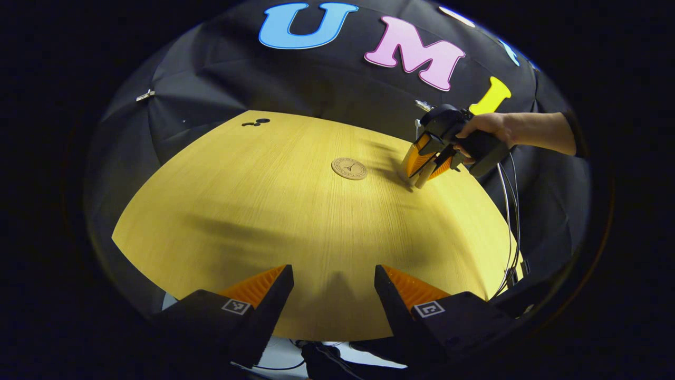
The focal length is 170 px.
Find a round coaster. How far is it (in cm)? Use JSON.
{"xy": [350, 169], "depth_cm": 39.9}
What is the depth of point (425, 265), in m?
0.23
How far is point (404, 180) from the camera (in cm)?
42.9
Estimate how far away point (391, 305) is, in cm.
8.9
